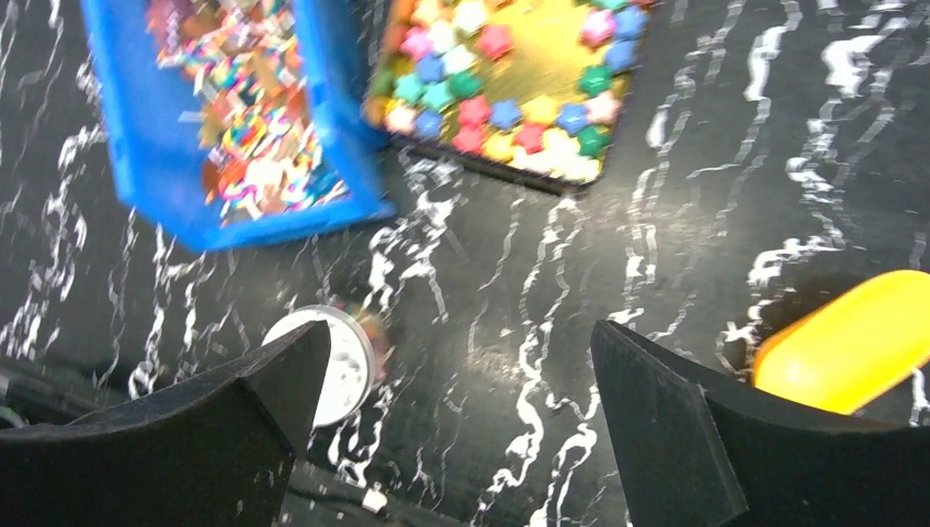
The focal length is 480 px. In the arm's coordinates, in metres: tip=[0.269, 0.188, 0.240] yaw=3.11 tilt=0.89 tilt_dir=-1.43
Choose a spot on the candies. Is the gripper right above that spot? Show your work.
Candies: at (498, 115)
Where the gripper would land: (519, 291)
Error right in the picture: about -0.013 m
Error up in the picture: about 0.131 m
Picture right, in the arm's axes = (cos(yaw), sin(yaw)) = (cos(3.11), sin(3.11)) = (-1.000, 0.032)
Picture up, in the arm's axes = (-sin(yaw), cos(yaw)) = (-0.032, -1.000)
Move = error right * picture right + error up * picture up = -0.013 * (-1.000, 0.032) + 0.131 * (-0.032, -1.000) = (0.009, -0.131) m
New position = tip + move = (0.269, 0.188) + (0.009, -0.131) = (0.278, 0.057) m
Length of the move = sqrt(0.009^2 + (-0.131)^2) = 0.131 m
Lined up (within 0.02 m)? 0.131 >= 0.02, so no
